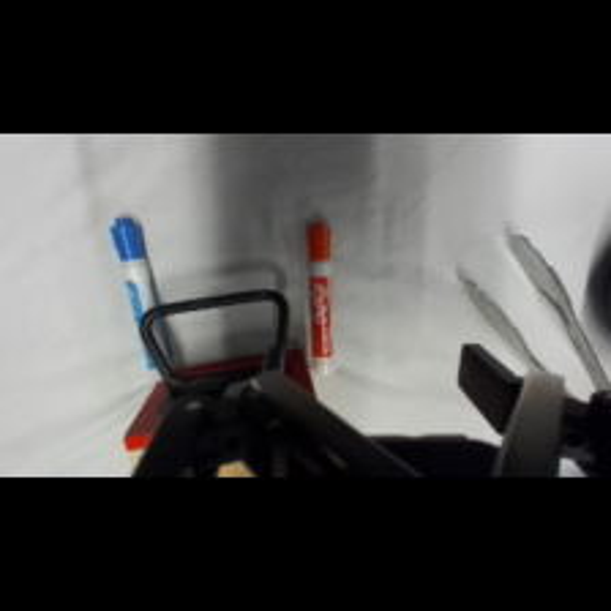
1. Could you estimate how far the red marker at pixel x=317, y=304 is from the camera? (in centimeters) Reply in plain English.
Along the camera's viewing axis, the red marker at pixel x=317, y=304 is 26.0 cm out.
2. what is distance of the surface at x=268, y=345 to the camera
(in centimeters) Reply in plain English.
The distance between the lens and the surface at x=268, y=345 is 28.0 cm.
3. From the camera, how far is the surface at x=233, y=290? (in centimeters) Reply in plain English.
The surface at x=233, y=290 lies at roughly 26.4 cm from the camera.
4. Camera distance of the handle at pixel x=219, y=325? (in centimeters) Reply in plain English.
In this image, the depth of the handle at pixel x=219, y=325 is roughly 27.0 cm.
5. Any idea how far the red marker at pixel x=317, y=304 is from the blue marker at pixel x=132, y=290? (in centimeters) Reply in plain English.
Straight-line distance, the red marker at pixel x=317, y=304 to the blue marker at pixel x=132, y=290: 13.8 cm.
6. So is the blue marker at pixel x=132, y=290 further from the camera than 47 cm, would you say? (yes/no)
no
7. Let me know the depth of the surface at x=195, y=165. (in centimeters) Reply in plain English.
From where the picture was taken, the surface at x=195, y=165 is about 23.7 cm away.
